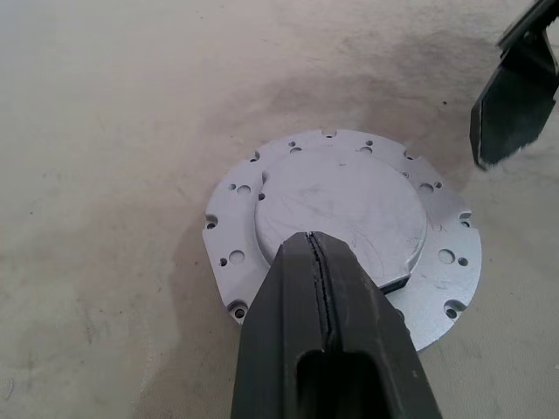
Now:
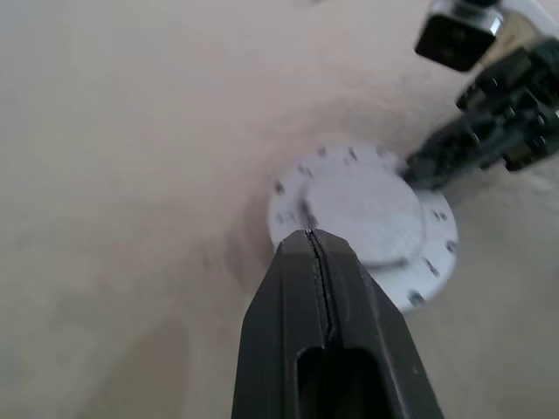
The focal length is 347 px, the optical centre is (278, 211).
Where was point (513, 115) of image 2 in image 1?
moved
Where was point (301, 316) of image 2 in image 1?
on the gripper
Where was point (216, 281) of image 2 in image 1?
[109, 378]
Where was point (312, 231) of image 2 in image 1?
on the gripper
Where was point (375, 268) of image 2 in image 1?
hidden
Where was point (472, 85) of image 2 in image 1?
moved
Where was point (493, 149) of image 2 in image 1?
moved
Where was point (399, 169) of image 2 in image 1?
moved
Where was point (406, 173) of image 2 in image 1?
moved
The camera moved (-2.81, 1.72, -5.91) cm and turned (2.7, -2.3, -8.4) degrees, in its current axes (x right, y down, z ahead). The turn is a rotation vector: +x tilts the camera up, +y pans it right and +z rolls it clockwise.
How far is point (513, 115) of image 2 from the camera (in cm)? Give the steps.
In image 1: it moved, so can't triangulate
Depth: about 16.0 cm
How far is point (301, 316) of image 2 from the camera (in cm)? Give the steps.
In image 1: it moves with the camera, so can't triangulate
Depth: about 6.1 cm
